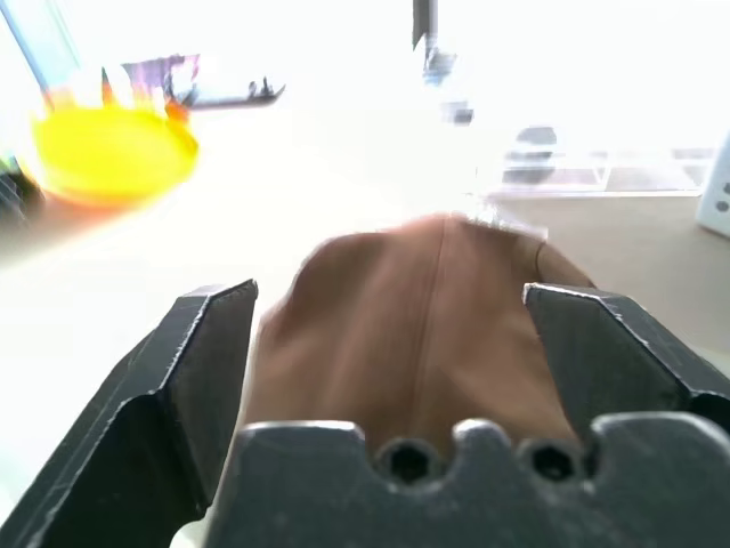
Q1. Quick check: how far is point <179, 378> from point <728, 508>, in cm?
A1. 6.4

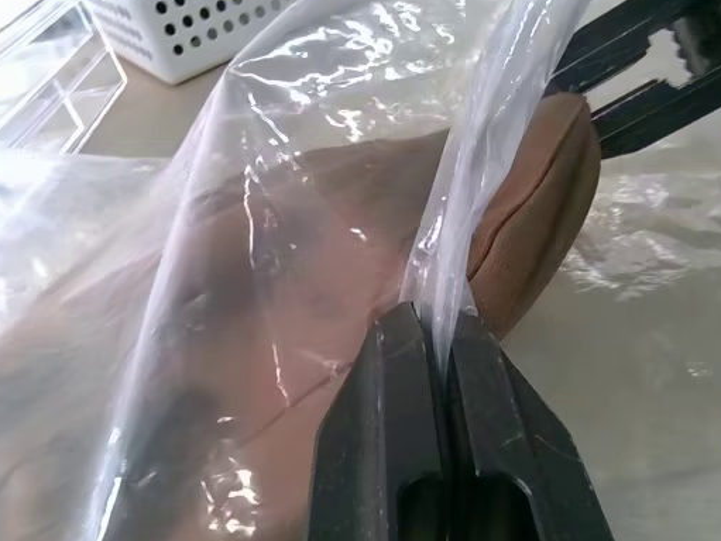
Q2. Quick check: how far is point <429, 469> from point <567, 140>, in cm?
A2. 7.6

